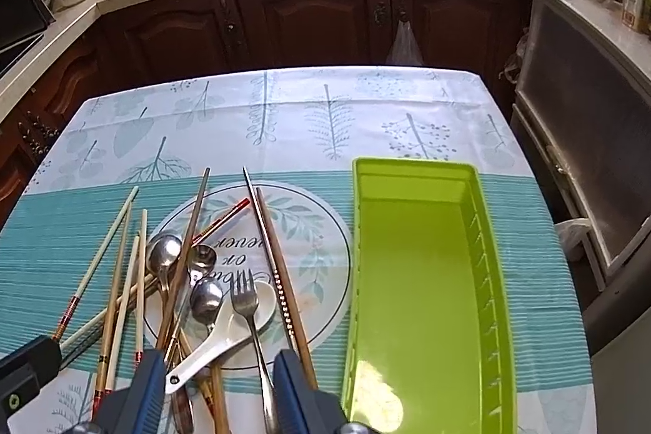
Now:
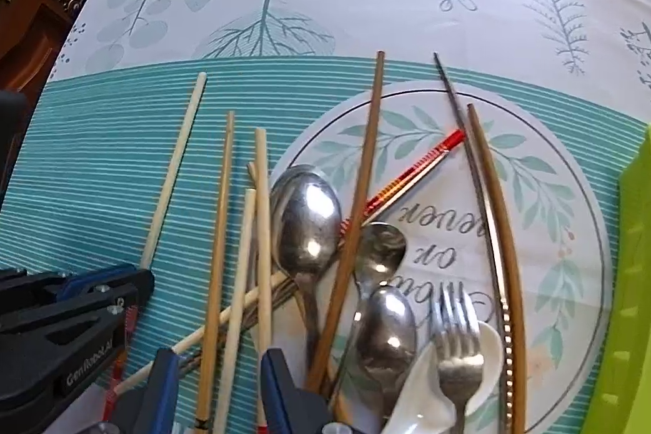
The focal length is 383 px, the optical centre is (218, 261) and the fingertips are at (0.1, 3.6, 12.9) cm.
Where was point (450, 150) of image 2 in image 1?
[242, 209]
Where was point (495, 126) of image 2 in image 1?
[273, 196]
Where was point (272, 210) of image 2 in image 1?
[147, 247]
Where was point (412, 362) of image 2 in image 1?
[219, 309]
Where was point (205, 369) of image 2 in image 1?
[106, 331]
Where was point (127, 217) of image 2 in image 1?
[72, 266]
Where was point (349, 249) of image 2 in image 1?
[182, 260]
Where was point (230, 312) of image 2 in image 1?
[121, 298]
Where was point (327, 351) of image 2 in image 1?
[173, 313]
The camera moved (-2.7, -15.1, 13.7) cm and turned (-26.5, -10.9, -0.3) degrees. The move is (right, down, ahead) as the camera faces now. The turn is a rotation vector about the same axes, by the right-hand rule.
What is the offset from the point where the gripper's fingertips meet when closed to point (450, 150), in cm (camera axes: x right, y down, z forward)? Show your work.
Match in image 1: (242, 209)
Lens distortion: too large to triangulate
Depth ≈ 15.6 cm
Right of the camera ≈ 11.3 cm
Down from the camera ≈ -5.4 cm
Offset = (right, down, depth) - fingertips = (11.3, -5.4, 15.6) - (0.1, 3.6, 12.9) = (11.2, -9.0, 2.7) cm
If I closed now, would that point be between the fingertips? no
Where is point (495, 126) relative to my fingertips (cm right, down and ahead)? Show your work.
Match in image 1: (273, 196)
Lens distortion: too large to triangulate
Depth ≈ 15.6 cm
Right of the camera ≈ 14.9 cm
Down from the camera ≈ -7.2 cm
Offset = (right, down, depth) - fingertips = (14.9, -7.2, 15.6) - (0.1, 3.6, 12.9) = (14.8, -10.8, 2.7) cm
If I closed now, would that point be between the fingertips? no
